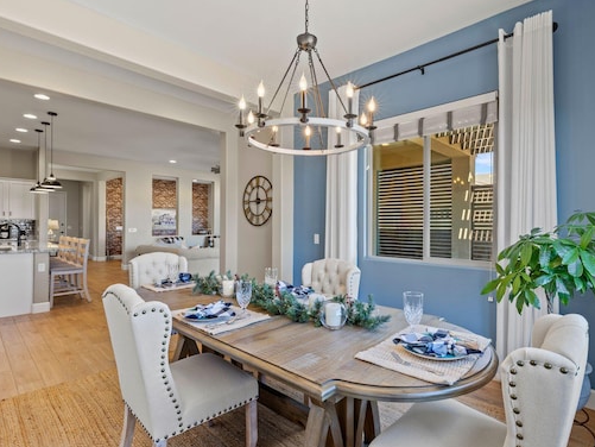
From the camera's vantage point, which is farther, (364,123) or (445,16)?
(445,16)

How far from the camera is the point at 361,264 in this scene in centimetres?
362

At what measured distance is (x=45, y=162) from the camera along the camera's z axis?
654 cm

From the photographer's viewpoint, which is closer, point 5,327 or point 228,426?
point 228,426

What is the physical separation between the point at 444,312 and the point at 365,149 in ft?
6.00

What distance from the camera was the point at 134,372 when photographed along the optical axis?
1.51 m

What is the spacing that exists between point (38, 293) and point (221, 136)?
343 centimetres

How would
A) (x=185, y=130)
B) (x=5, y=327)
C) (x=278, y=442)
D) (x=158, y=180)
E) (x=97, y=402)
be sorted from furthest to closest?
(x=158, y=180) > (x=185, y=130) > (x=5, y=327) > (x=97, y=402) > (x=278, y=442)

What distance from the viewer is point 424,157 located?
3.29 metres

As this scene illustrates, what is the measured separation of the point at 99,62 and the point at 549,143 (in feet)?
13.3

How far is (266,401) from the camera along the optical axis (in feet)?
7.50

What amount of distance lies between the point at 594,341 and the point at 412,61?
2.76 m

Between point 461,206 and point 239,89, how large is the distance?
267 cm

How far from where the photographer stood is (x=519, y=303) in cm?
190

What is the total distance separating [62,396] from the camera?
264 cm

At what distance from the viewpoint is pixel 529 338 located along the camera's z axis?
2350 mm

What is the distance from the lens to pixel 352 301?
1915 mm

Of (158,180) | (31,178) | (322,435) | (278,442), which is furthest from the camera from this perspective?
(158,180)

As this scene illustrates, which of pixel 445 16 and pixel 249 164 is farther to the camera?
pixel 249 164

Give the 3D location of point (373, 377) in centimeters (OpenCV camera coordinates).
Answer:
(27, 55, 119)

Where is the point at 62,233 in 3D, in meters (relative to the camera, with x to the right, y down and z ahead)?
(-7.62, 0.35, 11.92)

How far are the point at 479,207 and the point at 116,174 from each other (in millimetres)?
9604

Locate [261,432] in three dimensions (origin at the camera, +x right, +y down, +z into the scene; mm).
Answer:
(-211, 1280, 2093)
